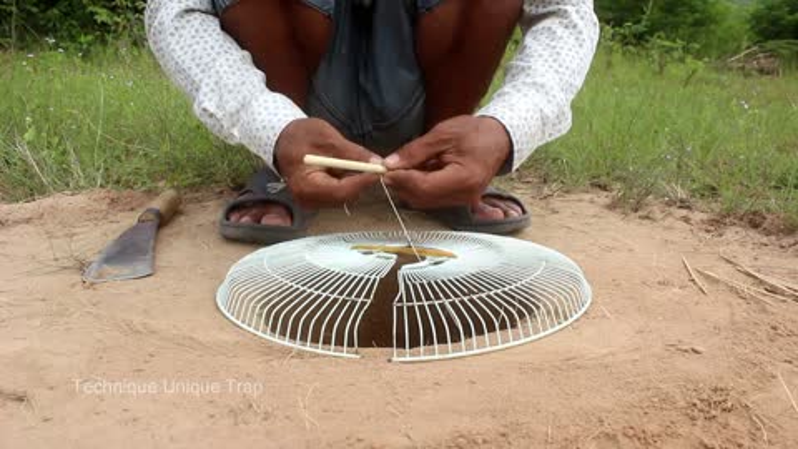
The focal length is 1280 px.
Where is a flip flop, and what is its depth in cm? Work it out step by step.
Pixel: (482, 225)
Endpoints: (428, 213), (529, 217)
Size in pixels = sqrt((529 - 428)^2 + (217 - 213)^2) = 101 px
True size ≈ 12.9 cm
Depth = focal length * true size / size in pixels = 1280 * 12.9 / 101 = 163.5 cm
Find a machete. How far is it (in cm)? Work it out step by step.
Pixel: (135, 245)
Endpoints: (97, 283), (178, 193)
Size in pixels = sqrt((178 - 97)^2 + (283 - 193)^2) = 121 px
True size ≈ 14.0 cm
Depth = focal length * true size / size in pixels = 1280 * 14.0 / 121 = 148.1 cm
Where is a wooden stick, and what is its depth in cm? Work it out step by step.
Pixel: (344, 165)
Endpoints: (303, 160), (386, 170)
Size in pixels = sqrt((386 - 303)^2 + (170 - 160)^2) = 84 px
True size ≈ 8.4 cm
Depth = focal length * true size / size in pixels = 1280 * 8.4 / 84 = 128.0 cm
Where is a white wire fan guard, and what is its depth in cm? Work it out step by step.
Pixel: (413, 288)
Endpoints: (216, 295), (589, 291)
Size in pixels = sqrt((589 - 216)^2 + (295 - 291)^2) = 373 px
True size ≈ 38.4 cm
Depth = focal length * true size / size in pixels = 1280 * 38.4 / 373 = 131.8 cm
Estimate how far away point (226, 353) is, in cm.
124.4
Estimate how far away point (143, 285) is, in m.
1.411
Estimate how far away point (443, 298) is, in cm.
128.7
